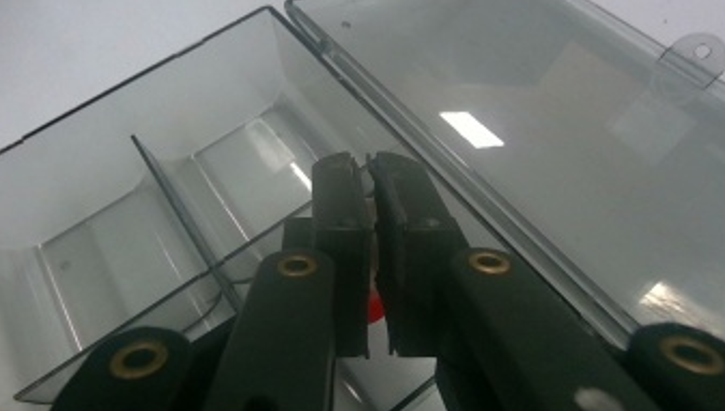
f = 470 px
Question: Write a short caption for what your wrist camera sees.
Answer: Dark gripper over a clear divided plastic box

Question: Which would the camera see as farther away: the lid at (566, 121) or the spot at (104, 112)?
Answer: the lid at (566, 121)

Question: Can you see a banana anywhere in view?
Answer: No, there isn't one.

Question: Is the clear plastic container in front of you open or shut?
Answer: Open

